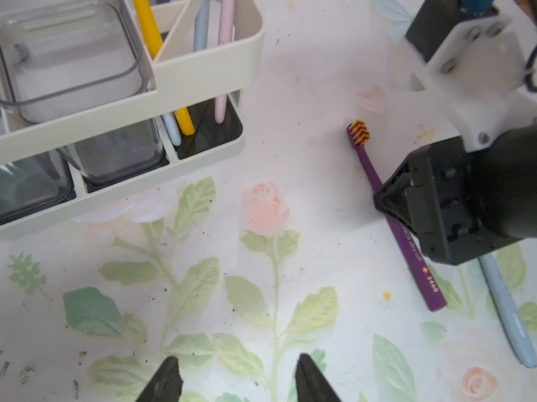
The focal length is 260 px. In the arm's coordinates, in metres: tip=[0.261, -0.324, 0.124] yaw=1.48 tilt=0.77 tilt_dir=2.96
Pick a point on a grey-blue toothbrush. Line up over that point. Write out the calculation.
Grey-blue toothbrush: at (517, 334)
Spot straight below the gripper: (228, 339)
Error right in the picture ≈ 0.248 m
Error up in the picture ≈ 0.000 m
Picture right, in the arm's axes = (cos(yaw), sin(yaw)) = (cos(1.48), sin(1.48)) = (0.091, 0.996)
Picture up, in the arm's axes = (-sin(yaw), cos(yaw)) = (-0.996, 0.091)
Move = error right * picture right + error up * picture up = 0.248 * (0.091, 0.996) + 0.000 * (-0.996, 0.091) = (0.023, 0.247) m
New position = tip + move = (0.261, -0.324) + (0.023, 0.247) = (0.284, -0.077) m
Length of the move = sqrt(0.023^2 + 0.247^2) = 0.248 m
Already lined up (within 0.02 m)? 0.248 >= 0.02, so no
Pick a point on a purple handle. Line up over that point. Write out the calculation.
Purple handle: at (430, 289)
Spot straight below the gripper: (228, 339)
Error right in the picture ≈ 0.177 m
Error up in the picture ≈ 0.036 m
Picture right, in the arm's axes = (cos(yaw), sin(yaw)) = (cos(1.48), sin(1.48)) = (0.091, 0.996)
Picture up, in the arm's axes = (-sin(yaw), cos(yaw)) = (-0.996, 0.091)
Move = error right * picture right + error up * picture up = 0.177 * (0.091, 0.996) + 0.036 * (-0.996, 0.091) = (-0.020, 0.180) m
New position = tip + move = (0.261, -0.324) + (-0.020, 0.180) = (0.241, -0.144) m
Length of the move = sqrt((-0.020)^2 + 0.180^2) = 0.181 m
Already lined up (within 0.02 m)? 0.181 >= 0.02, so no
